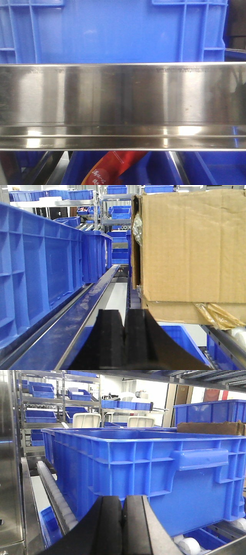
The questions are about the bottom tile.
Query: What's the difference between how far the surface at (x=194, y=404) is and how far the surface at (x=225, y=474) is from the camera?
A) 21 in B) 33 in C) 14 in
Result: B
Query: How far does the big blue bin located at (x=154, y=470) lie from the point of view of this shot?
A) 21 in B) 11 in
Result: B
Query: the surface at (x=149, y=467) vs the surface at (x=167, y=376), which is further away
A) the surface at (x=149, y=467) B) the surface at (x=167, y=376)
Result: B
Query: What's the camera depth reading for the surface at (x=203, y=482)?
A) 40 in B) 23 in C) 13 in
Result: C
